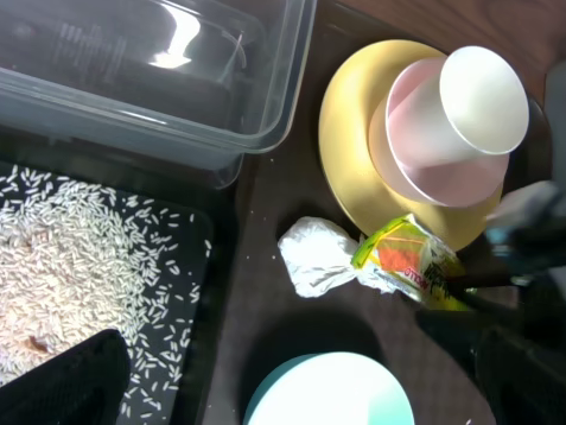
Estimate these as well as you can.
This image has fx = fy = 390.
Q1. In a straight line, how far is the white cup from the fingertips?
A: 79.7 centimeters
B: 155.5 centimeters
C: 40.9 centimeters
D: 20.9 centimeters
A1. D

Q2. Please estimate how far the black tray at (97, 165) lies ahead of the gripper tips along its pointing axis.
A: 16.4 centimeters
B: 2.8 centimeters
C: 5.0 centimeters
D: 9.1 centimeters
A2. A

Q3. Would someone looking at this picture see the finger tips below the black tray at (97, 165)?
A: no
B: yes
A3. B

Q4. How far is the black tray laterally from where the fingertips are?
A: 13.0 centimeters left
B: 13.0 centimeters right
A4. A

